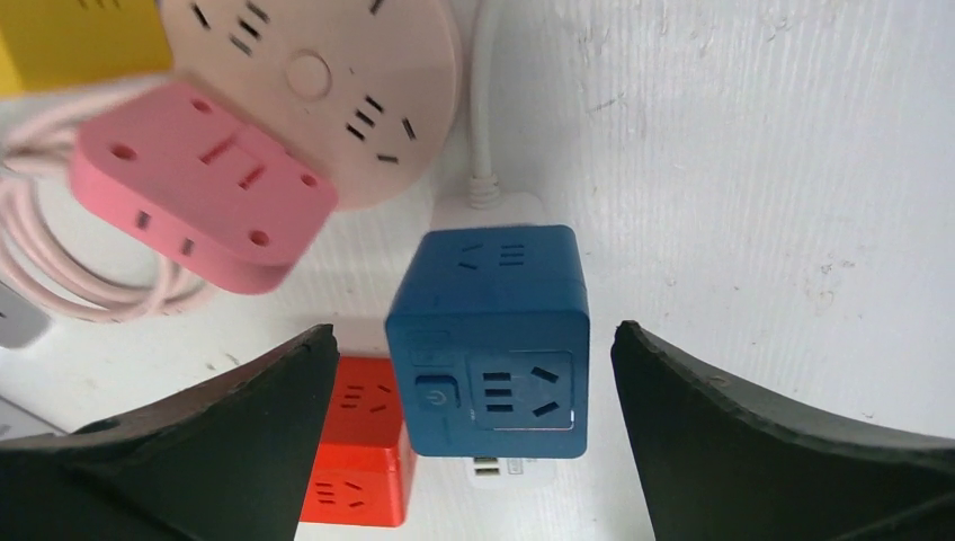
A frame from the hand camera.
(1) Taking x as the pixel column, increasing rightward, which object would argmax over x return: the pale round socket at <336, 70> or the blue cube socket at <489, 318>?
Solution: The blue cube socket
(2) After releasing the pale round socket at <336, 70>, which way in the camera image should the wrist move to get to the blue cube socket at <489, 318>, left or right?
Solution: Right
